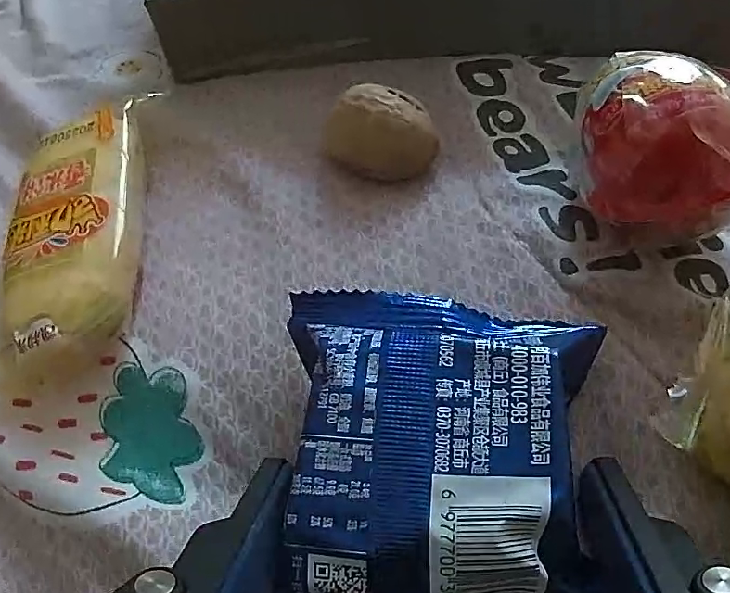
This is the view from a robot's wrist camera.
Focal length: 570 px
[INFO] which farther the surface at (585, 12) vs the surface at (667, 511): The surface at (585, 12)
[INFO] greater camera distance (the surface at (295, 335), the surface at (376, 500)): The surface at (295, 335)
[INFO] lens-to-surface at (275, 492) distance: 0.103m
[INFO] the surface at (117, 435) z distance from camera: 0.129m
